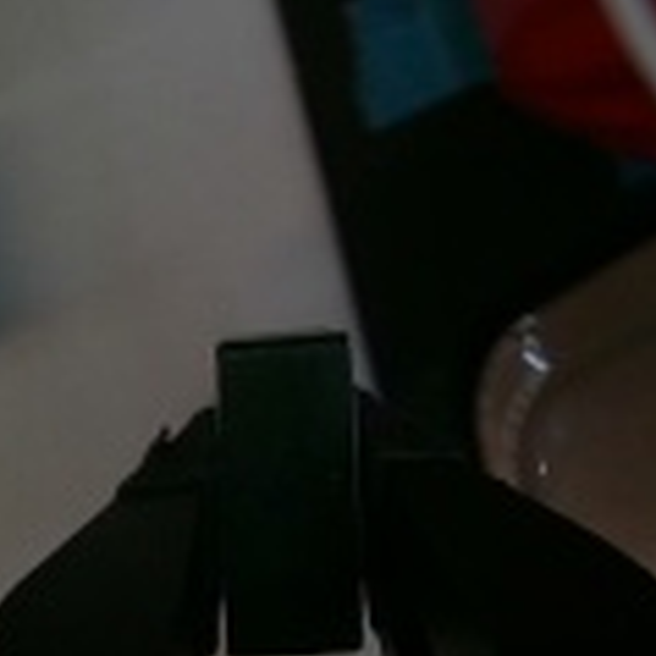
1. Based on this photo, what's the distance between the spot at pixel column 283, row 361 and the spot at pixel column 168, row 212?
A: 5 inches
B: 13 inches
C: 8 inches
A: 5 inches
2. Which of the spot at pixel column 454, row 537 and the spot at pixel column 223, row 8 is at the front, depth-wise?
A: the spot at pixel column 454, row 537
B: the spot at pixel column 223, row 8
A: the spot at pixel column 454, row 537
3. Of the spot at pixel column 157, row 361 and the spot at pixel column 283, row 361, is the latter farther from the camera?
A: No
B: Yes
A: No
4. Determine whether the spot at pixel column 168, row 212 is positioned farther from the camera than the spot at pixel column 289, row 471.
A: Yes
B: No
A: Yes
5. In this picture, how far from the camera is the spot at pixel column 333, row 504?
A: 4 inches
B: 6 inches
A: 4 inches
6. How far is it from the spot at pixel column 289, row 471 over to the spot at pixel column 157, row 361?
A: 5 inches
B: 2 inches
A: 5 inches
